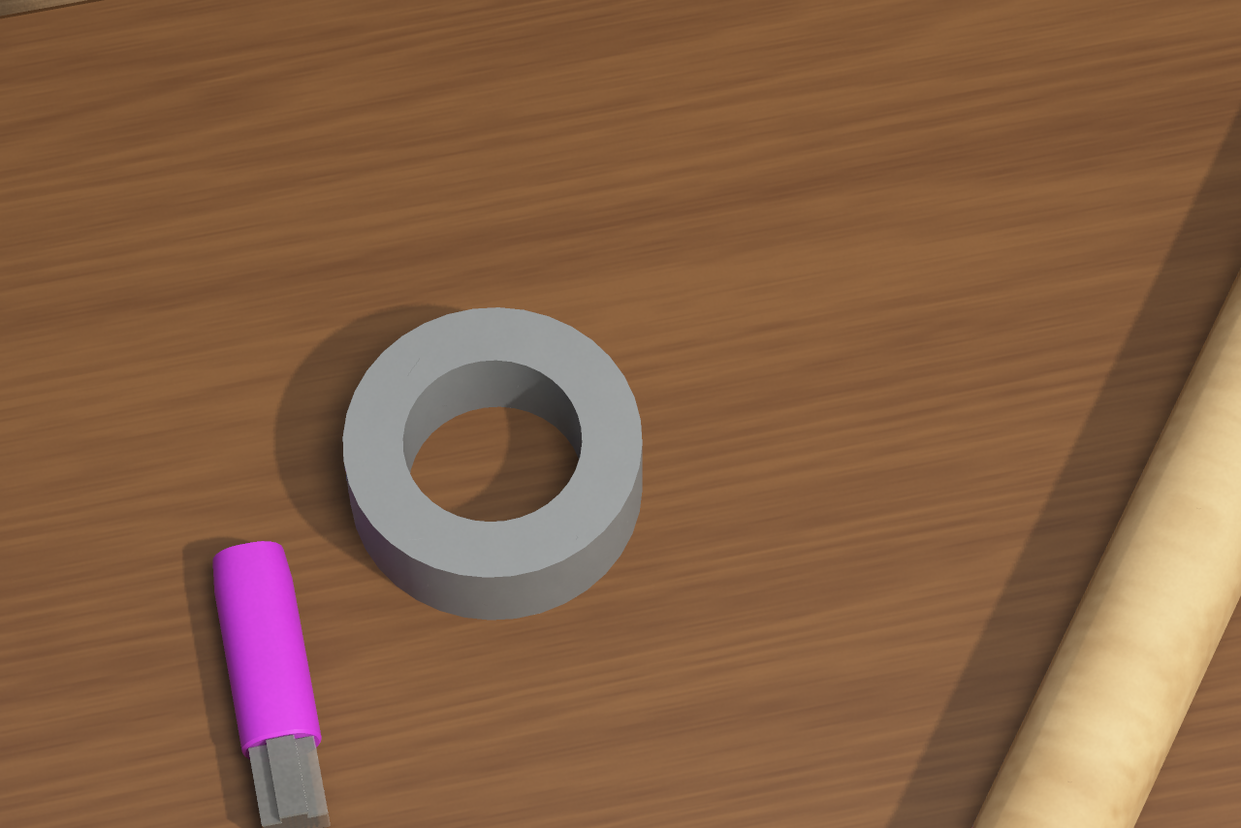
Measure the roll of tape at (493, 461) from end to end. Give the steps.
True span ≈ 5.7 cm
Opposite edges: (493, 307), (493, 619)
Span in the image = 619 − 307 = 312 px
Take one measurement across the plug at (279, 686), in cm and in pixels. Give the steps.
True span ≈ 1.4 cm
Opposite edges: (232, 694), (310, 681)
Span in the image = √((310 − 232)² + (694 − 681)²) = 79 px
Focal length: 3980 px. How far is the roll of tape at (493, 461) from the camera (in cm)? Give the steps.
Depth = focal length × true span ÷ span in the image = 3980 × 5.7 ÷ 312 = 72.7 cm
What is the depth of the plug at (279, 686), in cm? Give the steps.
Depth = focal length × true span ÷ span in the image = 3980 × 1.4 ÷ 79 = 70.5 cm
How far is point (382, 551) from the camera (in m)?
0.709
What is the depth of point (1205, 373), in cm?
71.2
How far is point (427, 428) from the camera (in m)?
0.728
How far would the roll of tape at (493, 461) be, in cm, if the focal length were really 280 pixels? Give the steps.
Depth = focal length × true span ÷ span in the image = 280 × 5.7 ÷ 312 = 5.1 cm
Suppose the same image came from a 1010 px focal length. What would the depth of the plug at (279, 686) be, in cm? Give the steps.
Depth = focal length × true span ÷ span in the image = 1010 × 1.4 ÷ 79 = 17.9 cm
